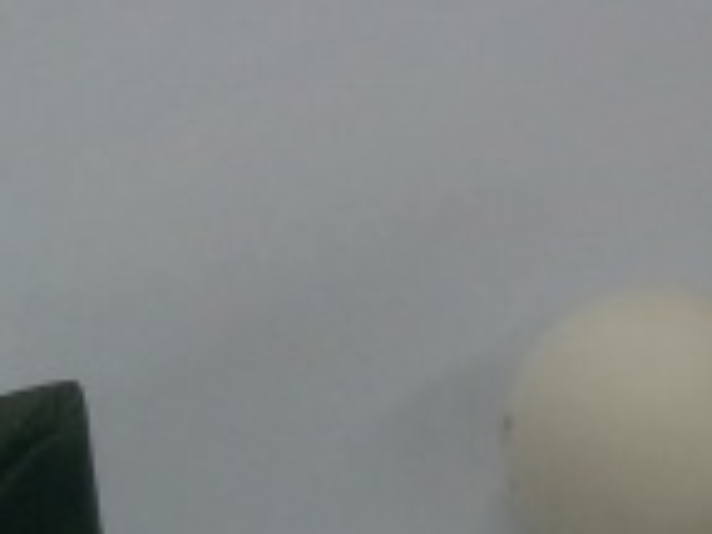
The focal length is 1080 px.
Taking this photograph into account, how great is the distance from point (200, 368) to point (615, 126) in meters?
0.102

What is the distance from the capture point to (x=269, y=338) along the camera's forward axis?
0.174 meters

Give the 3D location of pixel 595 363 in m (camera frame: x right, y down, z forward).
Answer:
(0.029, 0.011, 0.125)

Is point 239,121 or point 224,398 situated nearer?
point 224,398

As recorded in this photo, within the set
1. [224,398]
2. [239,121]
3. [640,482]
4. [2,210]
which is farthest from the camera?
[239,121]

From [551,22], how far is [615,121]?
1.51 inches

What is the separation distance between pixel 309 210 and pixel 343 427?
5.0 centimetres

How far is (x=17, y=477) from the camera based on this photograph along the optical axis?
69 millimetres

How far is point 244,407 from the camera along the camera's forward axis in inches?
6.46

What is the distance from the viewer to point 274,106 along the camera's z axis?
219mm

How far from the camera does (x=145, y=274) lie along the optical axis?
0.604 feet

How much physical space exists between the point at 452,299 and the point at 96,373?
0.191 ft

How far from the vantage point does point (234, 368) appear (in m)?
0.170

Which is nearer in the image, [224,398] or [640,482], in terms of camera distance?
[640,482]

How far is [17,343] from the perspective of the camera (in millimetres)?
173

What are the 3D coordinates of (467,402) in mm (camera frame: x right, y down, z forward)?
(18, 21, 165)

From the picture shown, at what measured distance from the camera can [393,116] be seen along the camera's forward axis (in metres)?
0.218

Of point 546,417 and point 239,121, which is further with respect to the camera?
point 239,121

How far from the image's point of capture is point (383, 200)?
200 mm

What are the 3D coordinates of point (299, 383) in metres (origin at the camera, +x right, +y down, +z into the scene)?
(-0.008, 0.018, 0.168)

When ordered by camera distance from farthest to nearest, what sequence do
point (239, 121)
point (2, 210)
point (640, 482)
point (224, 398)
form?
point (239, 121) → point (2, 210) → point (224, 398) → point (640, 482)

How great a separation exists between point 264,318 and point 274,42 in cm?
8.0
